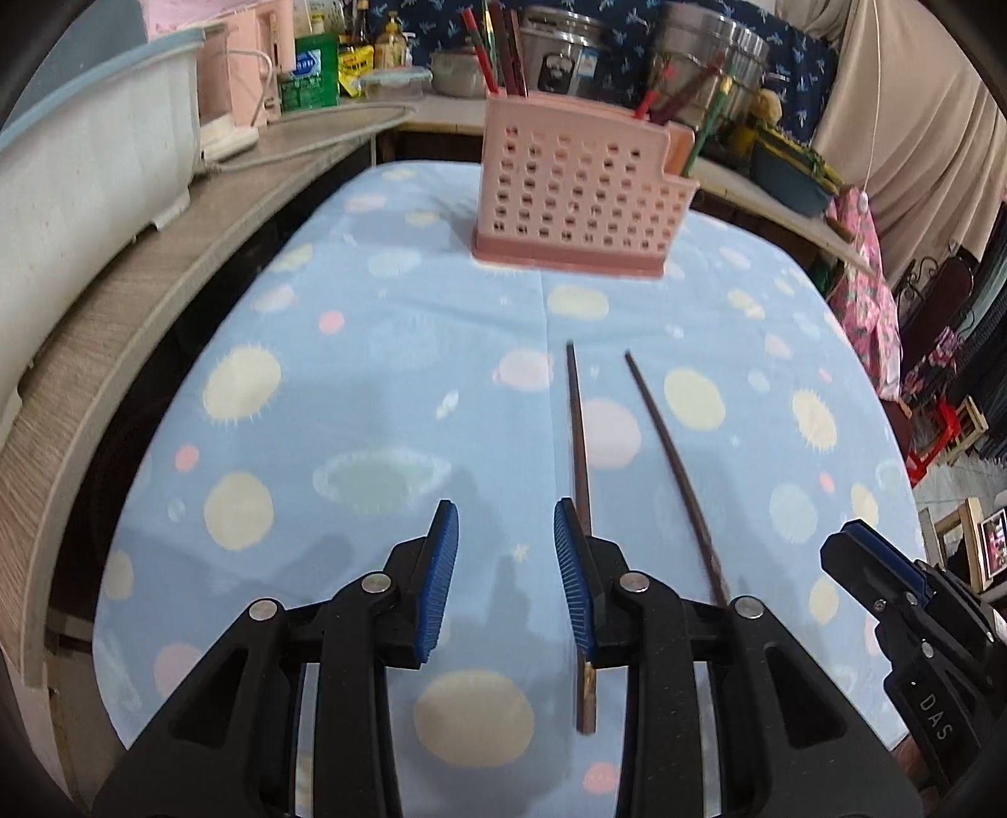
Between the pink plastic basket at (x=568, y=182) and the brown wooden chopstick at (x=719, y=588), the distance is 294 millimeters.
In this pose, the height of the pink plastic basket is 141 millimeters.
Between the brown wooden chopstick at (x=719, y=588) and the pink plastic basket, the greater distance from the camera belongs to the pink plastic basket.
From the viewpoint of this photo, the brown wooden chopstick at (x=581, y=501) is 200 millimeters away.
